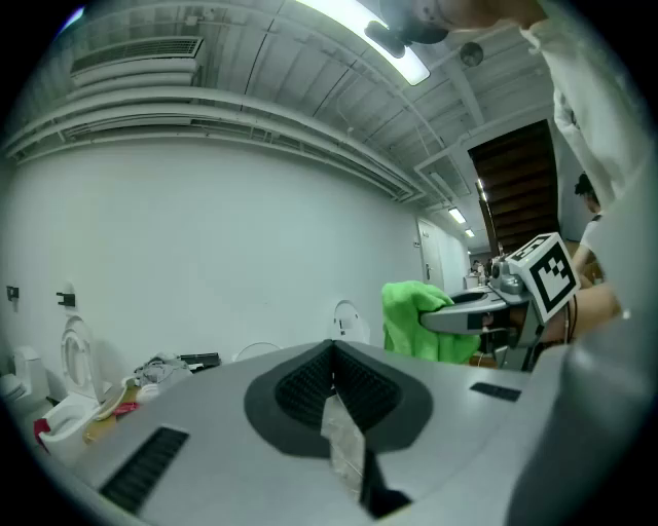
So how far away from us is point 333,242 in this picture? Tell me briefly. Point 333,242 appears at a camera distance of 5.2 ft.
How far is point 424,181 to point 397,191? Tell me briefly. The distance separating point 424,181 and point 397,191 is roughly 1.5 ft.
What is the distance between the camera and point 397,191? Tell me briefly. The z-distance from the camera to point 397,191 is 7.3 ft.
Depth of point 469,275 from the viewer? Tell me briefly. In this image, the depth of point 469,275 is roughly 13.5 ft.
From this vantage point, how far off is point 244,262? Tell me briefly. From where the picture was taken, point 244,262 is about 3.6 ft away.
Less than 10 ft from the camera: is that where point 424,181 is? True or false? True.
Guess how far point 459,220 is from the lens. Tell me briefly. The distance between the lens and point 459,220 is 10.0 ft.
